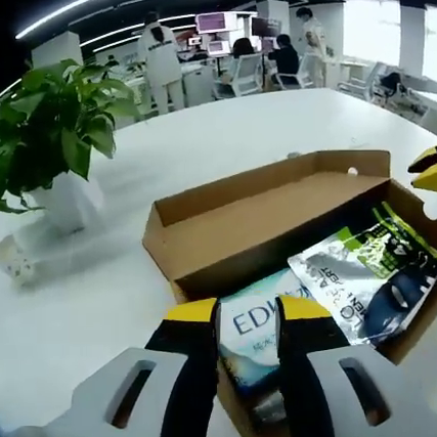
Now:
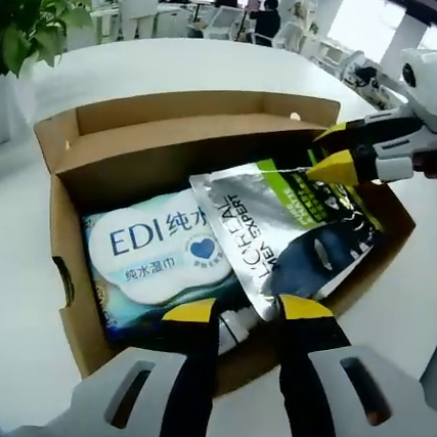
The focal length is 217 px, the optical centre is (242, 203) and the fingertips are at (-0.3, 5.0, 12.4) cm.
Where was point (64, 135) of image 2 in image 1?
[159, 236]
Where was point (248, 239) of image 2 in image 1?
[343, 300]
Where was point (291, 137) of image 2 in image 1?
[358, 201]
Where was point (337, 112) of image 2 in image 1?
[389, 161]
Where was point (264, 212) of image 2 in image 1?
[350, 275]
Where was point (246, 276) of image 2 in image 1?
[347, 328]
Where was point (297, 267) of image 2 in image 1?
[381, 312]
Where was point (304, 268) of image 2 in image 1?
[387, 311]
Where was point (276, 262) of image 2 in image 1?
[366, 312]
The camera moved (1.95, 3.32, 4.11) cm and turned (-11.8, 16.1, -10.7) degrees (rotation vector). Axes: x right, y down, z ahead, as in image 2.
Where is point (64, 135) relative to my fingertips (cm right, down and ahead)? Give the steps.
Same point in image 1: (159, 236)
Lens distortion: too large to triangulate
Depth ~ 15.0 cm
Right of the camera ~ -17.2 cm
Down from the camera ~ -6.6 cm
From the fingertips = (right, down, depth) - fingertips = (-17.2, -6.6, 15.0) - (-0.3, 5.0, 12.4) = (-16.9, -11.6, 2.6) cm
Is that point where the fingertips would close? no
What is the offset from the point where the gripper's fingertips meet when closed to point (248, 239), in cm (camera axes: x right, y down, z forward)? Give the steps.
Same point in image 1: (343, 300)
Lens distortion: too large to triangulate
Depth ~ 14.4 cm
Right of the camera = (x - centre x) * depth / focal length = (248 - 242) * 14.4 / 217 = 0.4 cm
Down from the camera = (y - centre y) * depth / focal length = (239 - 203) * 14.4 / 217 = 2.4 cm
From the fingertips = (right, down, depth) - fingertips = (0.4, 2.4, 14.4) - (-0.3, 5.0, 12.4) = (0.7, -2.6, 2.0) cm
Is that point where the fingertips would close? no
